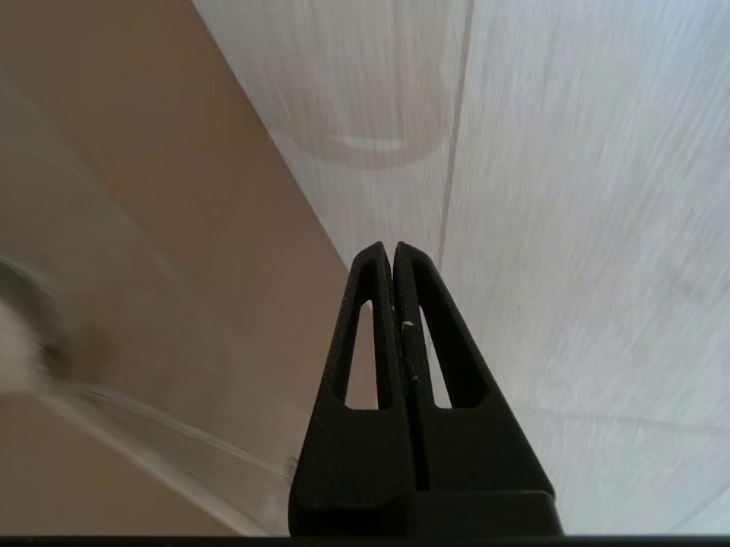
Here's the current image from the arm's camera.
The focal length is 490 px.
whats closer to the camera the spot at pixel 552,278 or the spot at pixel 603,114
the spot at pixel 603,114
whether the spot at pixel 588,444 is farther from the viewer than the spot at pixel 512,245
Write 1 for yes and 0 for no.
1
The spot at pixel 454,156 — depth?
0.185 m
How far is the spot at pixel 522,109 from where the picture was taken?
0.169 m
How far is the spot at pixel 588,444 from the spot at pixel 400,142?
0.238 m
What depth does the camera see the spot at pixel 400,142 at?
0.184 m
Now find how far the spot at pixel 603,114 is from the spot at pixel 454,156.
0.051 m
